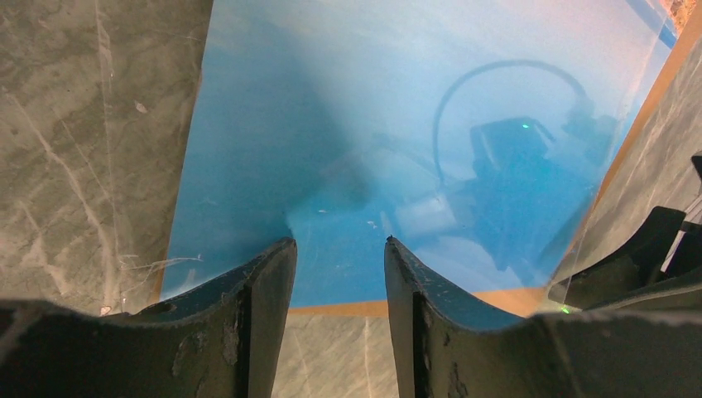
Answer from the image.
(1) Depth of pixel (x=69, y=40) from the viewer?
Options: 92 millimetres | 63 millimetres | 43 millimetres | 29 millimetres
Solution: 92 millimetres
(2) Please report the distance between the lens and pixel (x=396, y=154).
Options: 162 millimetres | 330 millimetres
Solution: 162 millimetres
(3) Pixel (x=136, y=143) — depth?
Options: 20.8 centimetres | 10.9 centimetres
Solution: 10.9 centimetres
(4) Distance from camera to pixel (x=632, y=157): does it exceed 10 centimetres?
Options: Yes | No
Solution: Yes
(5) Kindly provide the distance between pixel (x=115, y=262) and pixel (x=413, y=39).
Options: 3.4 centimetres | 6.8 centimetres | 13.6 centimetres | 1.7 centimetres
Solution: 13.6 centimetres
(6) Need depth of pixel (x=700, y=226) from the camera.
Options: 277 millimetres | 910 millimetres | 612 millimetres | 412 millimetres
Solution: 277 millimetres
